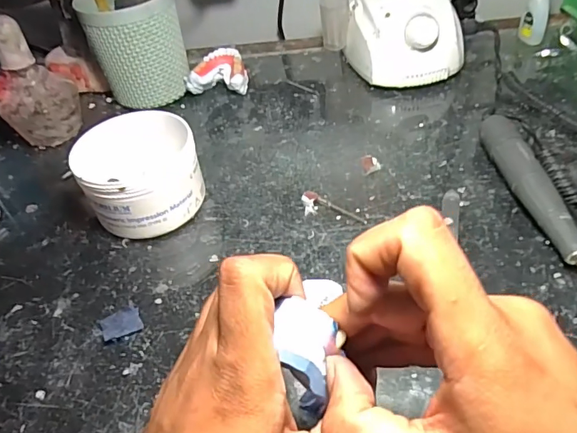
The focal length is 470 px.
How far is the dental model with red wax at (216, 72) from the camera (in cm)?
51.9
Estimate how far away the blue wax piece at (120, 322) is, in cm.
31.2
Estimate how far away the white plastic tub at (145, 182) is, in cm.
37.0
